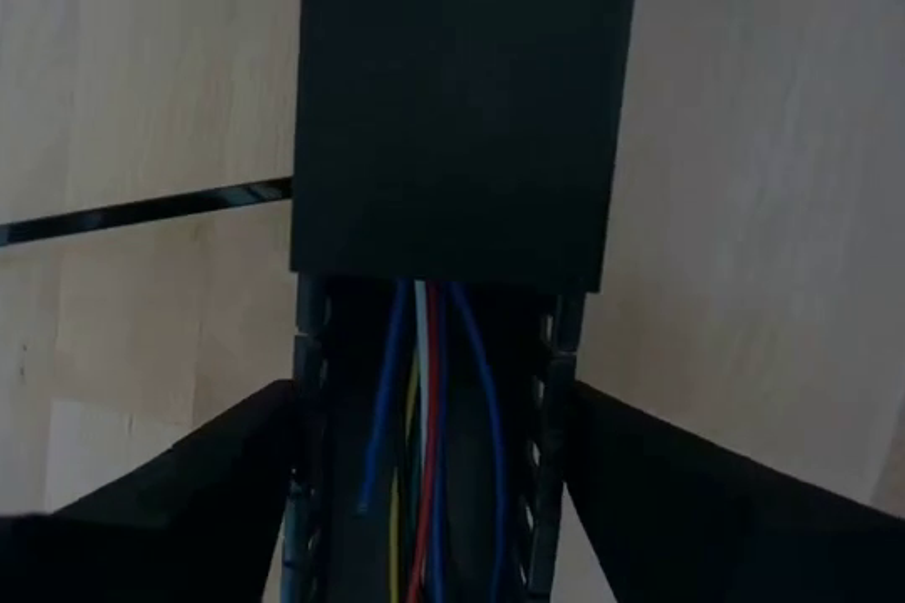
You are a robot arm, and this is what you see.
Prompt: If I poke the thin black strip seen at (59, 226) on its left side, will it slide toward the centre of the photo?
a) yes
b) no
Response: a

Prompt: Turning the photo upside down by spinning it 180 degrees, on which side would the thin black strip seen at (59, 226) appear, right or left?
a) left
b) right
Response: b

